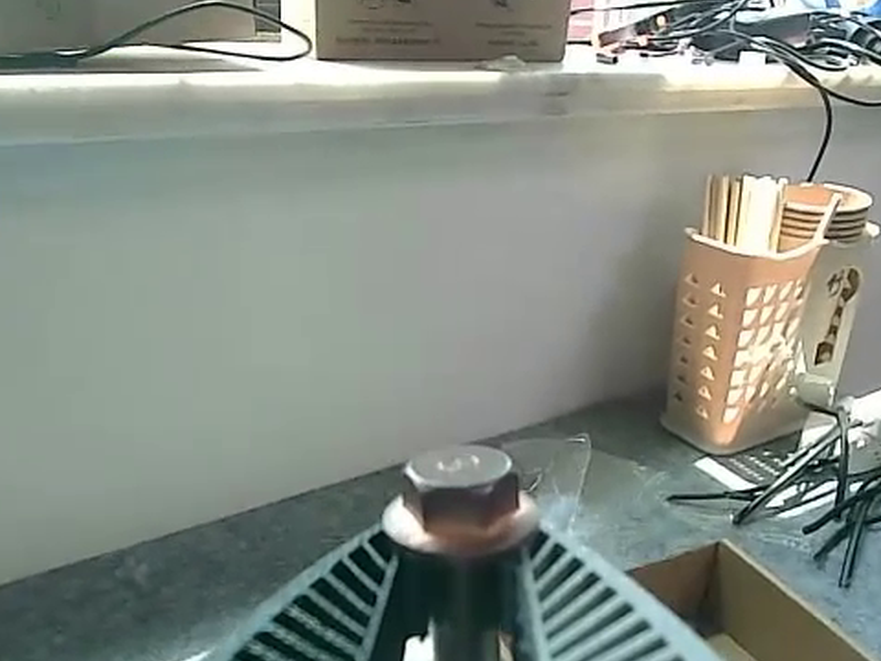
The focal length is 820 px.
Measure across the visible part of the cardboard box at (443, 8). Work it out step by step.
True size ≈ 19.4 cm
Opposite edges: (283, 8), (568, 8)
Apparent size = 568 - 283 = 285 px
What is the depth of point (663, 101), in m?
0.586
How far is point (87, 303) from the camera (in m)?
0.439
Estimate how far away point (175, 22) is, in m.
0.408
